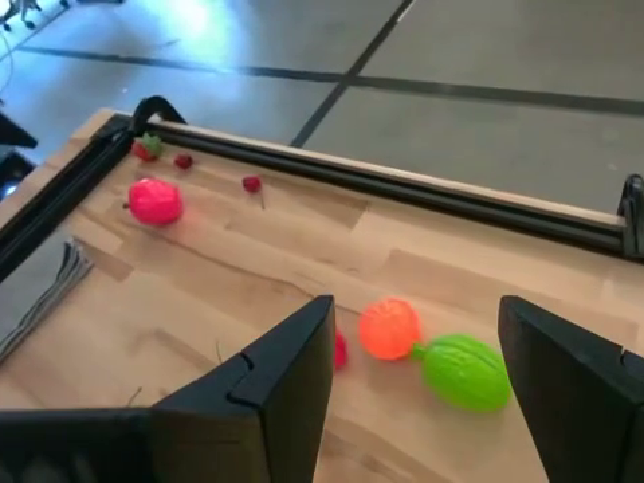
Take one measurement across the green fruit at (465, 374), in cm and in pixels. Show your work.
Real size ≈ 5.6 cm
Edges: (451, 336), (479, 411)
Size in pixels = √((479 − 451)² + (411 − 336)²) = 80 px
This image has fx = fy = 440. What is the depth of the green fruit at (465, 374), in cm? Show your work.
Distance from the camera = focal length × real size ÷ size in pixels = 440 × 5.6 ÷ 80 = 30.8 cm
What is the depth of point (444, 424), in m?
0.334
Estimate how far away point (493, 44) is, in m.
2.097
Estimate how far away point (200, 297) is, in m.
0.475
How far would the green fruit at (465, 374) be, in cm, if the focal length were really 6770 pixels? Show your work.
Distance from the camera = focal length × real size ÷ size in pixels = 6770 × 5.6 ÷ 80 = 473.9 cm
